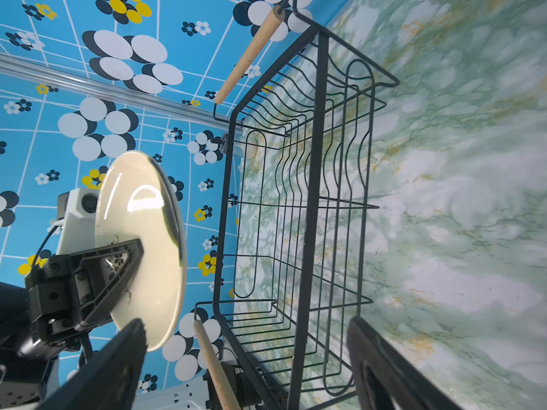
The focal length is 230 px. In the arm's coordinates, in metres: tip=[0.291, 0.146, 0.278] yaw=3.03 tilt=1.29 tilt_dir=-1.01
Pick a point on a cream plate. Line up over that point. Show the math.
Cream plate: pixel (138, 211)
Going straight down, the gripper lands at: (517, 309)
Gap right in the picture ~ -0.128 m
Gap up in the picture ~ 0.082 m
Picture right, in the arm's axes = (cos(yaw), sin(yaw)) = (cos(3.03), sin(3.03)) = (-0.994, 0.111)
Picture up, in the arm's axes = (-sin(yaw), cos(yaw)) = (-0.111, -0.994)
Move = gap right * picture right + gap up * picture up = -0.128 * (-0.994, 0.111) + 0.082 * (-0.111, -0.994) = (0.118, -0.096) m
Target = tip + move = (0.291, 0.146) + (0.118, -0.096) = (0.409, 0.050) m
Length of the move = sqrt(0.118**2 + (-0.096)**2) = 0.152 m
Already lined up (within 0.02 m)? 0.152 >= 0.02, so no
